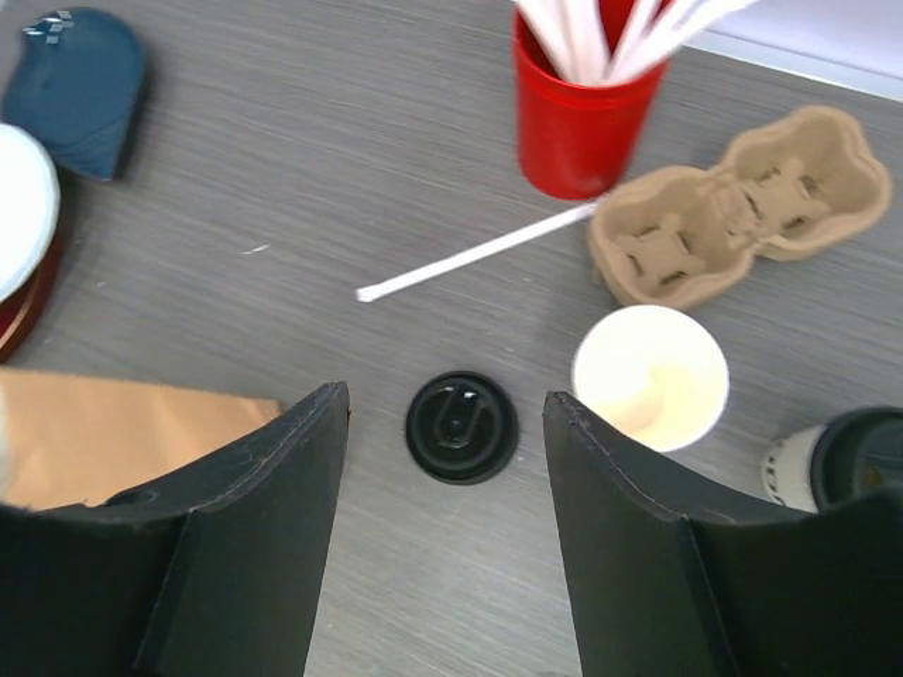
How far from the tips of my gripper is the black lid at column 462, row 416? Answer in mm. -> about 273 millimetres
